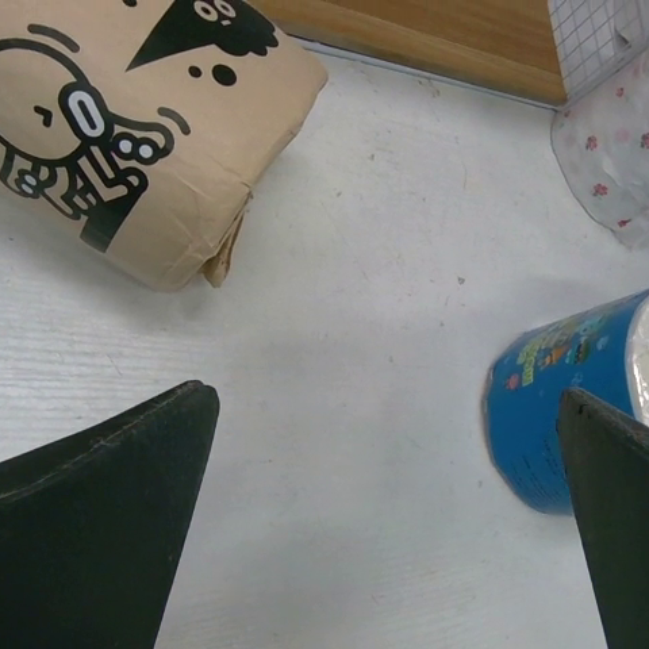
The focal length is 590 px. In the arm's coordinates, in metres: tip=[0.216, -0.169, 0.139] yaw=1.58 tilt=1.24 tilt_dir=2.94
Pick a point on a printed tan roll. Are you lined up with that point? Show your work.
Printed tan roll: pixel (118, 107)
Spot straight below the gripper: (236, 444)
Error right in the image ≈ -0.069 m
Error up in the image ≈ 0.085 m
Image right, in the arm's axes = (cos(yaw), sin(yaw)) = (cos(1.58), sin(1.58)) = (-0.009, 1.000)
Image up, in the arm's axes = (-sin(yaw), cos(yaw)) = (-1.000, -0.009)
Move = error right · image right + error up · image up = -0.069 · (-0.009, 1.000) + 0.085 · (-1.000, -0.009) = (-0.084, -0.070) m
New position = tip + move = (0.216, -0.169) + (-0.084, -0.070) = (0.132, -0.239) m
Length of the move = √((-0.084)² + (-0.070)²) = 0.109 m
Lined up (within 0.02 m)? 0.109 ≥ 0.02, so no
